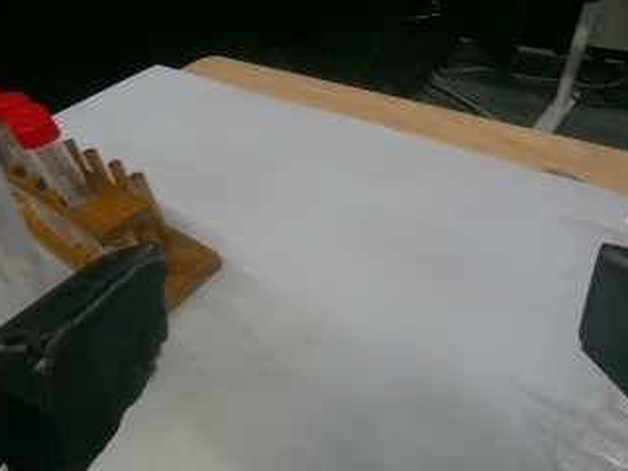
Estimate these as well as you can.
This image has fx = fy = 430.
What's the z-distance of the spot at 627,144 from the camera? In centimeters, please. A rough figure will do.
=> Around 137 centimetres
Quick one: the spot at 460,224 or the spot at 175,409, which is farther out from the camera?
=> The spot at 460,224
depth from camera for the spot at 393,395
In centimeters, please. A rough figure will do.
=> Around 24 centimetres
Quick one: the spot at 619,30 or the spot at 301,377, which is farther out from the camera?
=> The spot at 619,30
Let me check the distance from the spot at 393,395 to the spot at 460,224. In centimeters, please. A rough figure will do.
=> Around 15 centimetres
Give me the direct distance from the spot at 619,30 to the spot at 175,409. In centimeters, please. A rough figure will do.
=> Around 168 centimetres
